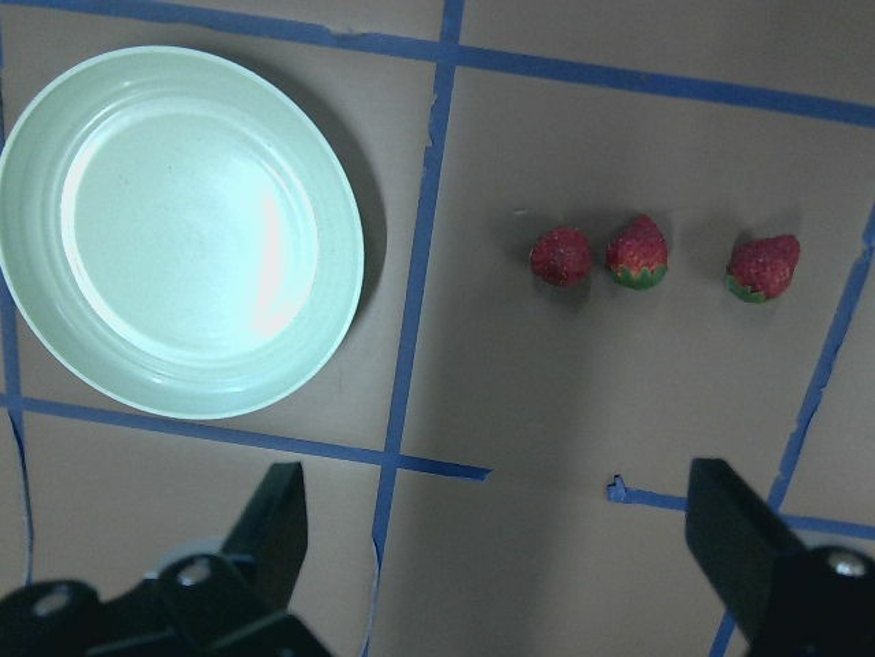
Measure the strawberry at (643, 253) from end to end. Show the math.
Real span ≈ 3.2 cm
Edge pixels: (614, 279), (662, 237)
Apparent span = √((662 - 614)² + (279 - 237)²) = 64 px
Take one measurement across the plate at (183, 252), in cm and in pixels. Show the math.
Real span ≈ 19.7 cm
Edge pixels: (181, 48), (181, 416)
Apparent span = 416 - 48 = 368 px
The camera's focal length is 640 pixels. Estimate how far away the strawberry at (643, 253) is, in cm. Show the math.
Depth = focal length · real span / apparent span = 640 · 3.2 / 64 = 32.0 cm
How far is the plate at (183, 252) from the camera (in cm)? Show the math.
Depth = focal length · real span / apparent span = 640 · 19.7 / 368 = 34.3 cm
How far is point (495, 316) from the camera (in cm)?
36.4
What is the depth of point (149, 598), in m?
0.10
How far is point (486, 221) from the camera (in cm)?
34.7
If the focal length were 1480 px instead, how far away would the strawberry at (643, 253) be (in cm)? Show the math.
Depth = focal length · real span / apparent span = 1480 · 3.2 / 64 = 74.0 cm
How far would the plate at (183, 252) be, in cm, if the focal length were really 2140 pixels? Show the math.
Depth = focal length · real span / apparent span = 2140 · 19.7 / 368 = 114.6 cm
